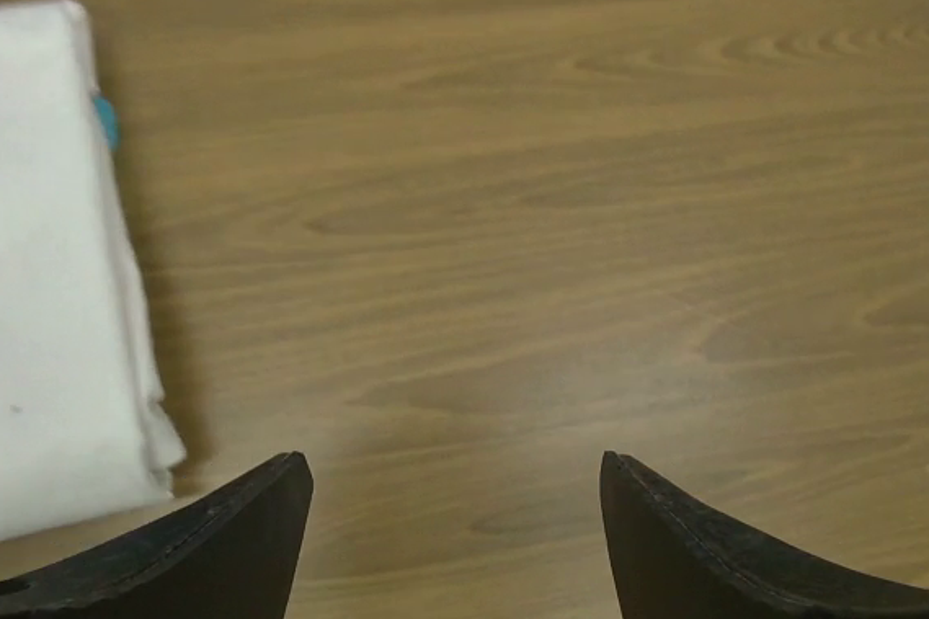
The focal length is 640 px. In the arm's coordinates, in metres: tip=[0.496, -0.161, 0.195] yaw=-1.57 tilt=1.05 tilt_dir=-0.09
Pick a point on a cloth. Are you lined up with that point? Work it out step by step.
Cloth: pixel (66, 436)
Where the gripper would land if lowered vertically: (410, 482)
Gap right in the image ≈ -0.141 m
Gap up in the image ≈ 0.016 m
Image right, in the arm's axes = (cos(yaw), sin(yaw)) = (cos(-1.57), sin(-1.57)) = (0.001, -1.000)
Image up, in the arm's axes = (-sin(yaw), cos(yaw)) = (1.000, 0.001)
Move = gap right * image right + gap up * image up = -0.141 * (0.001, -1.000) + 0.016 * (1.000, 0.001) = (0.016, 0.141) m
Goal = tip + move = (0.496, -0.161) + (0.016, 0.141) = (0.512, -0.020) m
Distance to move = sqrt(0.016^2 + 0.141^2) = 0.142 m
Lined up (within 0.02 m)? 0.142 >= 0.02, so no
